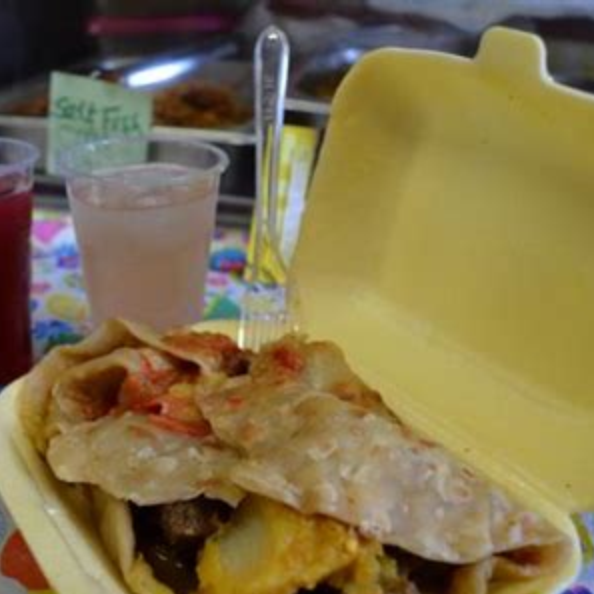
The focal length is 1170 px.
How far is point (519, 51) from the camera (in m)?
0.385
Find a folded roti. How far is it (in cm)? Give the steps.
Pixel: (143, 461)
Endpoints: (49, 447), (243, 493)
Apparent span = √((243 - 49)² + (493 - 447)²) = 199 px
Actual span ≈ 6.7 cm
Depth = focal length · actual span / apparent span = 1170 · 6.7 / 199 = 39.4 cm
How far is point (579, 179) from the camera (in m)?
0.385
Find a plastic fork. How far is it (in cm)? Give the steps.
Pixel: (267, 227)
Endpoints: (255, 351), (271, 27)
Apparent span = √((271 - 255)² + (351 - 27)²) = 324 px
Actual span ≈ 14.2 cm
Depth = focal length · actual span / apparent span = 1170 · 14.2 / 324 = 51.3 cm
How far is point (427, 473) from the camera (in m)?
0.372
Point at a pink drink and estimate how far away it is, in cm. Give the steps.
Pixel: (145, 241)
Endpoints: (143, 165), (147, 323)
Apparent span = √((147 - 143)² + (323 - 165)²) = 158 px
Actual span ≈ 7.0 cm
Depth = focal length · actual span / apparent span = 1170 · 7.0 / 158 = 51.8 cm
